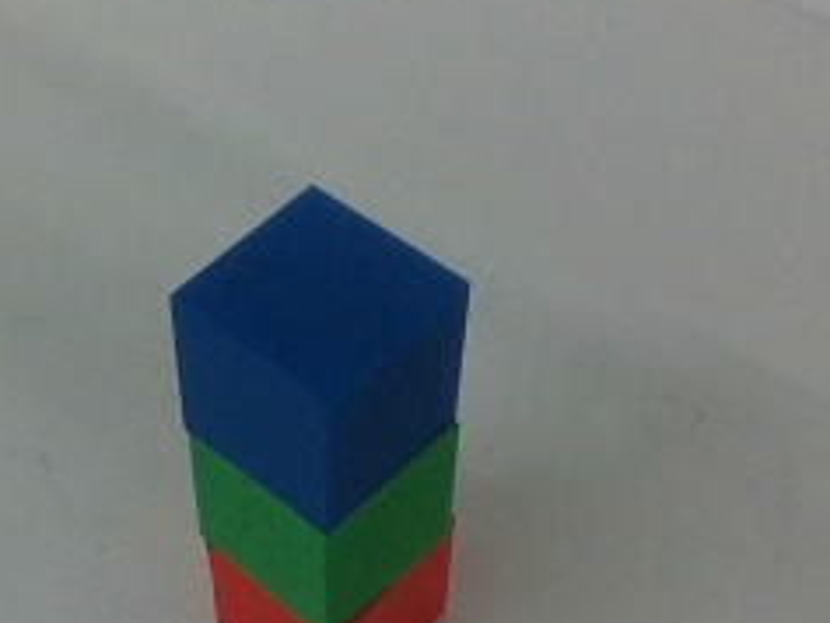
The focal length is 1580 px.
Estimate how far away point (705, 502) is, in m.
0.506
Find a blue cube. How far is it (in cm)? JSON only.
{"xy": [320, 316], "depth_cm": 35.3}
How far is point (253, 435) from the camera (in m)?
0.371
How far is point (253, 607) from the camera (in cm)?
44.5
